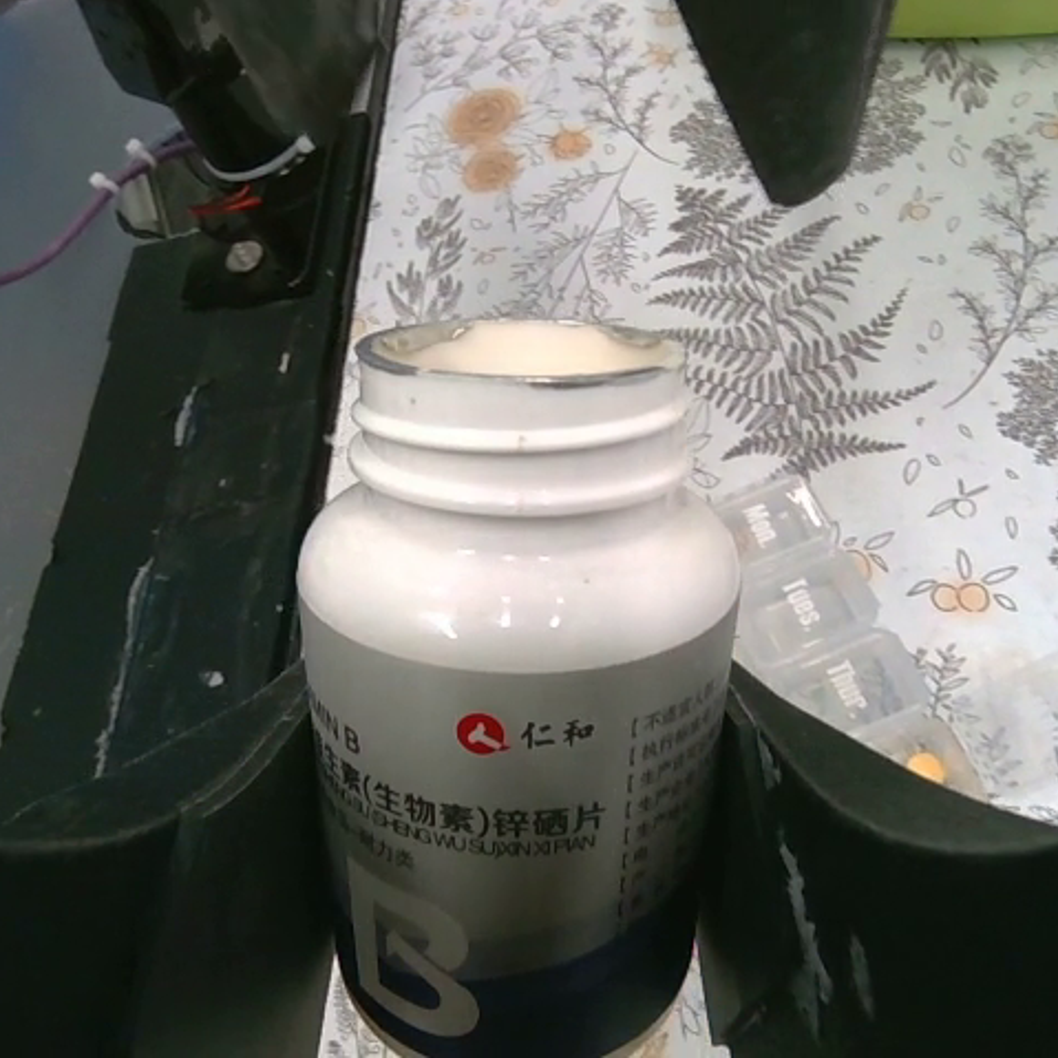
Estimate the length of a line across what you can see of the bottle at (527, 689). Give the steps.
Real size: about 4.4 cm
Edge pixels: (312, 689), (725, 689)
Size in the image = 725 - 312 = 413 px
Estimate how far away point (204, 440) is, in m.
0.386
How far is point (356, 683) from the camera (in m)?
0.086
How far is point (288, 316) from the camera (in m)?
0.408
